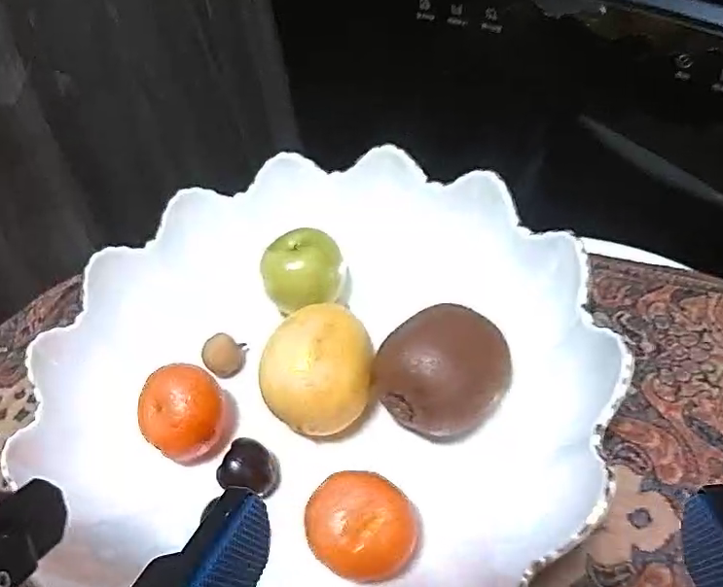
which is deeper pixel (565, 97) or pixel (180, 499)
Pixel (565, 97) sits farther back.
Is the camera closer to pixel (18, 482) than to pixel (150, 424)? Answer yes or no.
Yes.
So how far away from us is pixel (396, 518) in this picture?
Its depth is about 22.8 centimetres.
